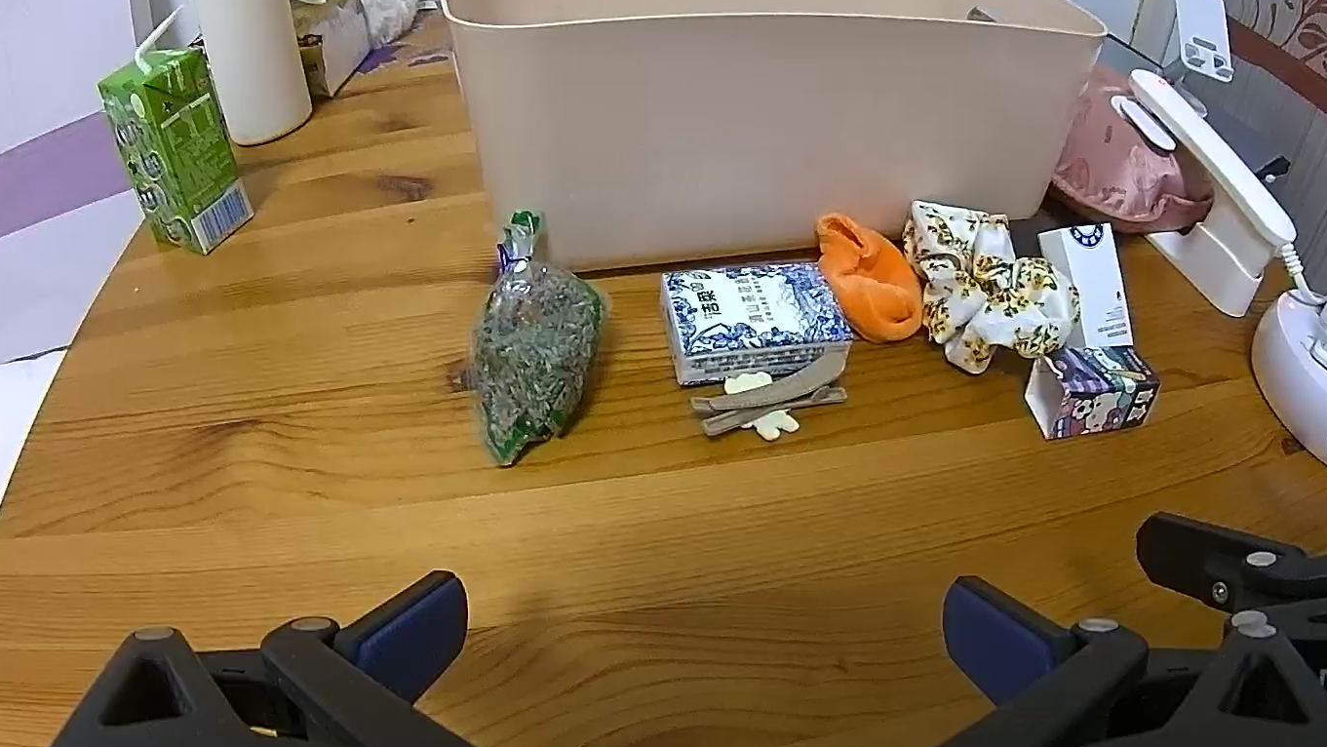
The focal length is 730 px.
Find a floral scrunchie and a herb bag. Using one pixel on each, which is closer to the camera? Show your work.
Floral scrunchie: at (986, 301), depth ~ 26.5 cm
Herb bag: at (532, 355), depth ~ 23.4 cm
Depths: 23.4 < 26.5
Answer: herb bag
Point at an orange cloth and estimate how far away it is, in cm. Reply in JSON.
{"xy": [869, 277], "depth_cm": 30.1}
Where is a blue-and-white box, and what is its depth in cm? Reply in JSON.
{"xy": [757, 323], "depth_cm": 25.9}
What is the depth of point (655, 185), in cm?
27.2
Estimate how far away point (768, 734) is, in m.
0.183
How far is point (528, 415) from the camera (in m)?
0.236
